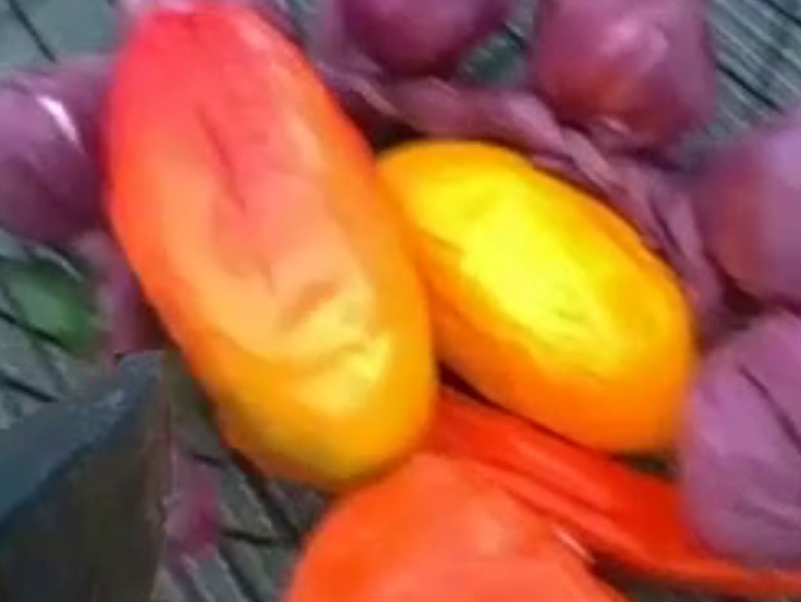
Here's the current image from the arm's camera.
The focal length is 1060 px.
Prompt: Would a robot be mistaken if it reported that the red-yellow pepper at (253, 256) appears right of the yellow fruit at (547, 286) in the camera image?
[a] no
[b] yes
Response: [b]

Prompt: Is the horizontal gap from the red-yellow pepper at (253, 256) to the right edge bigger than half the image width?
[a] yes
[b] no
Response: [a]

